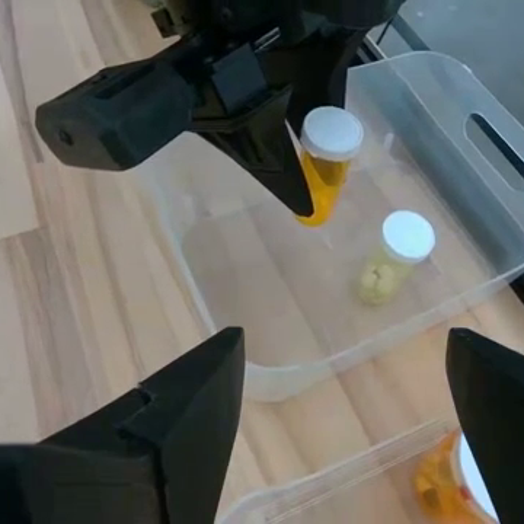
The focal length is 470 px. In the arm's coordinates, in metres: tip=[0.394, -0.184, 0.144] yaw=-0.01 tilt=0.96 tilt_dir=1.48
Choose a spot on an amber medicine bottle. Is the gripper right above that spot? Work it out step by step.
Amber medicine bottle: pixel (325, 165)
Spot straight below the gripper: (296, 468)
Offset right in the image ~ 0.003 m
Offset up in the image ~ 0.110 m
Image right, in the arm's axes = (cos(yaw), sin(yaw)) = (cos(-0.01), sin(-0.01)) = (1.000, -0.010)
Image up, in the arm's axes = (-sin(yaw), cos(yaw)) = (0.010, 1.000)
Move = offset right * image right + offset up * image up = 0.003 * (1.000, -0.010) + 0.110 * (0.010, 1.000) = (0.004, 0.110) m
New position = tip + move = (0.394, -0.184) + (0.004, 0.110) = (0.398, -0.074) m
Length of the move = sqrt(0.004**2 + 0.110**2) = 0.110 m
Lined up (within 0.02 m)? 0.110 >= 0.02, so no
